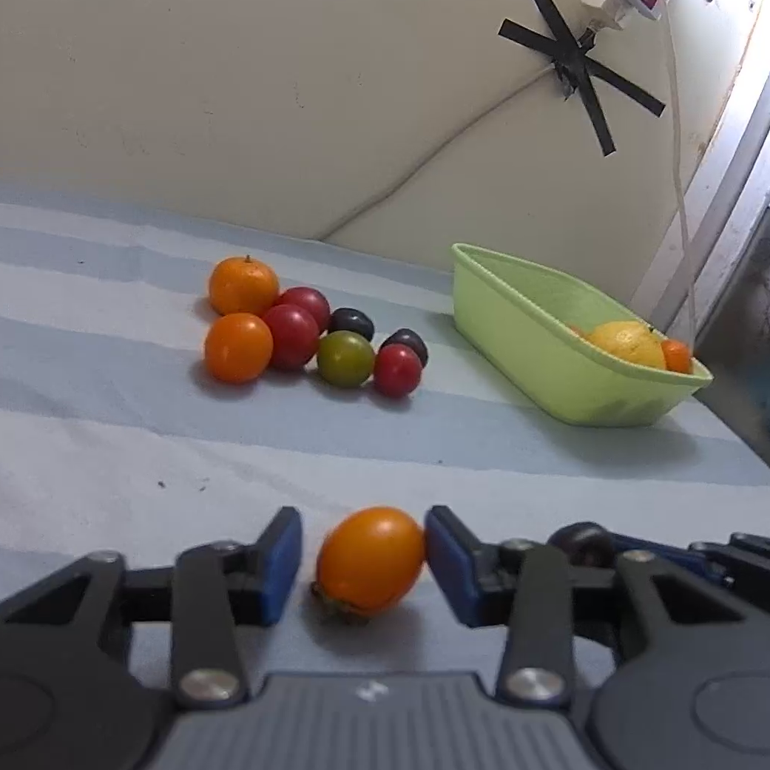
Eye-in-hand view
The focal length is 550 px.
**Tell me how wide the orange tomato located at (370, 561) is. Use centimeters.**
About 2.8 centimeters across.

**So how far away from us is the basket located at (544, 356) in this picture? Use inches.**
12.3 inches.

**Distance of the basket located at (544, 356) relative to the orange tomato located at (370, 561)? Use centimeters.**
That's roughly 21.0 centimeters.

